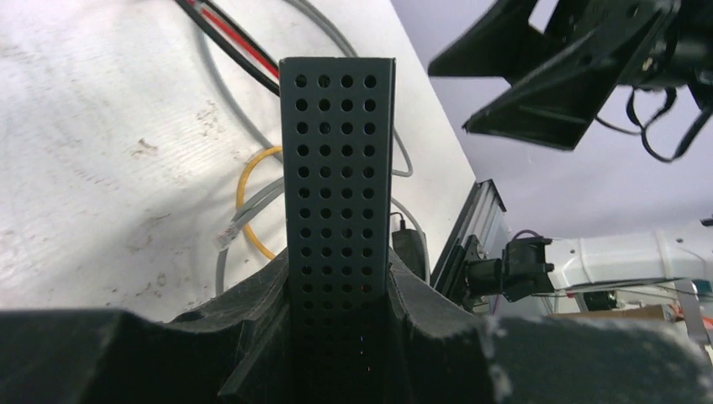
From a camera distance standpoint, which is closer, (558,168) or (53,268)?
(53,268)

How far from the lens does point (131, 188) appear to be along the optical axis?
0.912ft

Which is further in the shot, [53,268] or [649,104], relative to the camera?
[649,104]

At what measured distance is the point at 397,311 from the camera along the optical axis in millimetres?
78

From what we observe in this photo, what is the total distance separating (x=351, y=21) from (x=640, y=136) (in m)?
0.574

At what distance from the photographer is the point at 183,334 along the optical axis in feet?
0.141

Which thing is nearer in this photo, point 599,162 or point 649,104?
point 649,104

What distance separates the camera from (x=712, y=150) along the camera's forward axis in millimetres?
637

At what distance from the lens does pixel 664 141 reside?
0.665 metres

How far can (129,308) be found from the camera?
0.849 feet

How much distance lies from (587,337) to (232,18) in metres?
0.444

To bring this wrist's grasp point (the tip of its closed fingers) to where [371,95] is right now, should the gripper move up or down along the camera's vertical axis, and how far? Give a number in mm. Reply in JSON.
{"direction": "up", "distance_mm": 41}

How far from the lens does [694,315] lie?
0.758 m

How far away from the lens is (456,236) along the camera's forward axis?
0.673m

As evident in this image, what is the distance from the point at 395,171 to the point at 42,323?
53.9cm

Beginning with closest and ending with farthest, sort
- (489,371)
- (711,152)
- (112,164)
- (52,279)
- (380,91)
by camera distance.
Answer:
(489,371) < (380,91) < (52,279) < (112,164) < (711,152)

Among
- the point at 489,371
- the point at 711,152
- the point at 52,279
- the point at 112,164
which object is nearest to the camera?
the point at 489,371

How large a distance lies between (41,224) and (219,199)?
128mm

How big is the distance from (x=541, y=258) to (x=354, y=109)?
55.3 cm

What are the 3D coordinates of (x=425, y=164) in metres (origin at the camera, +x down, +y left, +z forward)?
(-0.075, -0.128, 0.651)

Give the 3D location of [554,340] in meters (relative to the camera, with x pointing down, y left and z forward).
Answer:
(0.012, -0.018, 0.032)

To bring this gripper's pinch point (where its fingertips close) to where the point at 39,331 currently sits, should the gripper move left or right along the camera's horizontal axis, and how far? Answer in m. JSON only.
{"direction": "left", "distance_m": 0.024}

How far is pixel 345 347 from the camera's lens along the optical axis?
0.097 meters

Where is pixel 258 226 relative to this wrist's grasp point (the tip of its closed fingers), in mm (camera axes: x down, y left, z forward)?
(3, 89, 207)

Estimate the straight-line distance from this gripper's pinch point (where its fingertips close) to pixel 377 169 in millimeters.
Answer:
70

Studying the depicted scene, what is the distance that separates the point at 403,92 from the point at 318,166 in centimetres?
60.2

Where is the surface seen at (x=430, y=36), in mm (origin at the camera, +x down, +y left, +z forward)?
(-350, -158, 747)
